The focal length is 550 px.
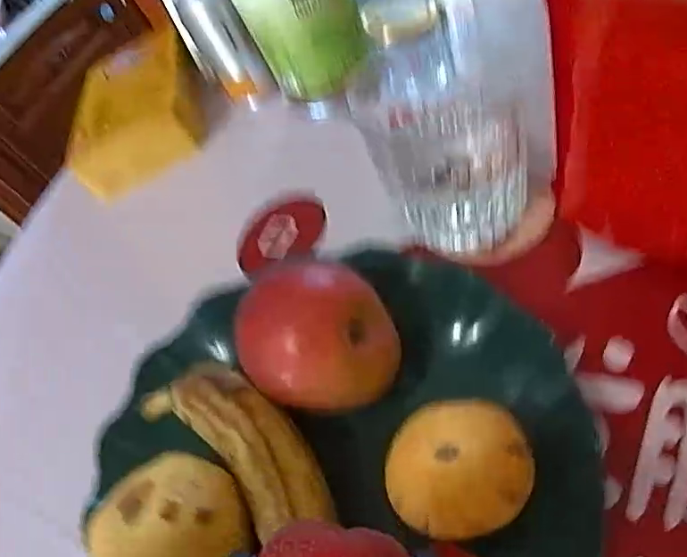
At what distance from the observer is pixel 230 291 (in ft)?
0.937

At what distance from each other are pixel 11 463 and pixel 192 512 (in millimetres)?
217

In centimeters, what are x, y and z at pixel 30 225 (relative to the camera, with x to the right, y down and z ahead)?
(-29.6, -6.7, 46.5)

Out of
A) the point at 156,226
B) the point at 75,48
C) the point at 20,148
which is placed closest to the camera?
the point at 156,226

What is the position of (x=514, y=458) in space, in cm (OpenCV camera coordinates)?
(5.9, 6.0, 17.3)

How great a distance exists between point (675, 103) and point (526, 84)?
0.108m

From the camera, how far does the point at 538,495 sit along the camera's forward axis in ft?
0.625

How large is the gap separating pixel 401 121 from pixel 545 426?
0.142 metres

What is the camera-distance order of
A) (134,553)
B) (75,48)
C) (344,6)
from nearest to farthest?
(134,553), (344,6), (75,48)

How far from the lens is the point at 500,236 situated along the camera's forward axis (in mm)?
283

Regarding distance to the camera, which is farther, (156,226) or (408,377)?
(156,226)

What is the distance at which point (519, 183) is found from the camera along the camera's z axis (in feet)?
0.895

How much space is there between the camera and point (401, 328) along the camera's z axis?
252 mm

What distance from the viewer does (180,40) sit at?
1.545 ft

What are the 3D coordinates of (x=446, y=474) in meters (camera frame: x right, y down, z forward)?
(0.036, 0.065, 0.174)

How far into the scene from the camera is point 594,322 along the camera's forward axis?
0.242 m

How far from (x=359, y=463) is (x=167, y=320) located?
0.538 ft

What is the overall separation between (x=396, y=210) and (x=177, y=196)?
0.569 feet

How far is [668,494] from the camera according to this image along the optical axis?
7.42 inches

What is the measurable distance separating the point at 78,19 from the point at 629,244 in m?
1.393

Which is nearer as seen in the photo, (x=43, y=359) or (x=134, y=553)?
(x=134, y=553)

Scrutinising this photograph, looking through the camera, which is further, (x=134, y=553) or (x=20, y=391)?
(x=20, y=391)

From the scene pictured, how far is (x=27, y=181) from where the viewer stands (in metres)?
1.087
